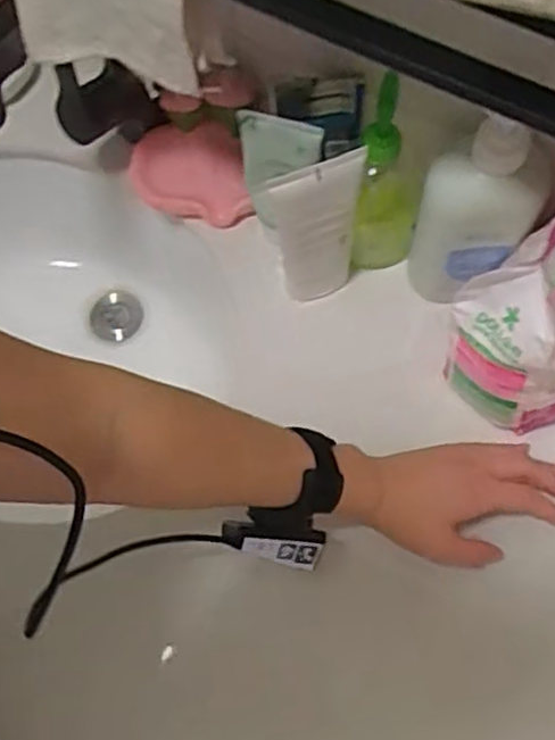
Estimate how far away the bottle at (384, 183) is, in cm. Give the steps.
Endpoints: (396, 73), (376, 270)
Actual span: about 15.9 cm
Span in the image = sqrt((396 - 376)^2 + (270 - 73)^2) = 198 px
Focal length: about 750 px
Depth = focal length * actual span / span in the image = 750 * 15.9 / 198 = 60.2 cm
